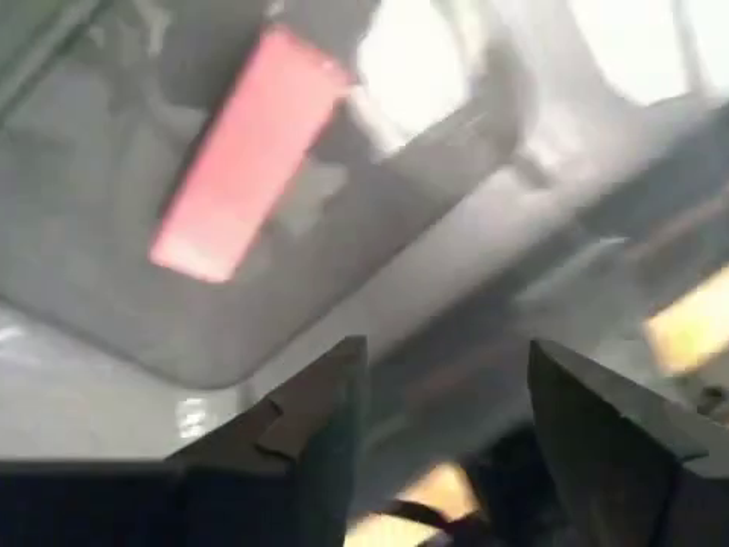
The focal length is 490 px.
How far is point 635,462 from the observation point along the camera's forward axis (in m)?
0.066

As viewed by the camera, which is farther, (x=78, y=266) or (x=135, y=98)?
(x=78, y=266)

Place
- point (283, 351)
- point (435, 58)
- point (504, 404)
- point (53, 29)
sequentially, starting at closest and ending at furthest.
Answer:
point (53, 29)
point (435, 58)
point (504, 404)
point (283, 351)

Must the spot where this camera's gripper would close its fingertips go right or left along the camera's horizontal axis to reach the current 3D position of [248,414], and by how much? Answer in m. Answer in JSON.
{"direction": "left", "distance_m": 0.036}

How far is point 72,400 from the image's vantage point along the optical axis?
0.207m

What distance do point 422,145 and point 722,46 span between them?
0.129 metres

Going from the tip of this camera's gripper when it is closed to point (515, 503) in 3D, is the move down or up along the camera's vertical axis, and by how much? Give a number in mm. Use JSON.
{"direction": "down", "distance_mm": 65}

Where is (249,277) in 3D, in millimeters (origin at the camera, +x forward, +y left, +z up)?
(193, 43, -1)

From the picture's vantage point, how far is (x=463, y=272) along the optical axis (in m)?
0.217

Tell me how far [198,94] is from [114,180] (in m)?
0.038

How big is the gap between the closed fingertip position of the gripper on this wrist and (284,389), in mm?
44

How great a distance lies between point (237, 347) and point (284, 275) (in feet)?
0.130

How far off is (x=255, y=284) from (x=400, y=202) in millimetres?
64

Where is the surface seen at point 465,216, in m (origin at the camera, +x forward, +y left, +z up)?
(0.200, -0.042, 0.023)

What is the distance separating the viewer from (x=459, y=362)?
215 mm

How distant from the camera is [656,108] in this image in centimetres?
19.3

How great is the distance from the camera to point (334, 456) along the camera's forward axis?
7.8cm

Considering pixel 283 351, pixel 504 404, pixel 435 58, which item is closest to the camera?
pixel 435 58

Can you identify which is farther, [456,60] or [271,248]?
[271,248]

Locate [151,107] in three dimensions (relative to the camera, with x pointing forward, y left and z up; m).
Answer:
(0.152, 0.063, 0.050)

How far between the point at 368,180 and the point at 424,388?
10.0 cm

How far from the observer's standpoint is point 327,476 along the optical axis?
7.4cm

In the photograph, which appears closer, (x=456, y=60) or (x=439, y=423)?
(x=456, y=60)

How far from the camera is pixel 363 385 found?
0.096 m

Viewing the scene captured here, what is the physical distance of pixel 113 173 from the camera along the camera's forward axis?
0.160m

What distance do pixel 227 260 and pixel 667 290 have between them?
209 millimetres

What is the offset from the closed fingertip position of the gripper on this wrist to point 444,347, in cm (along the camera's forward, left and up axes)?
(11.7, -1.7, -1.5)
